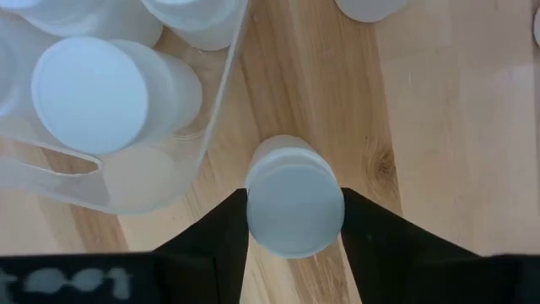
Is the white cap at <89, 84> inside 2 in of the manipulator's finger tips? Yes or no? -> no
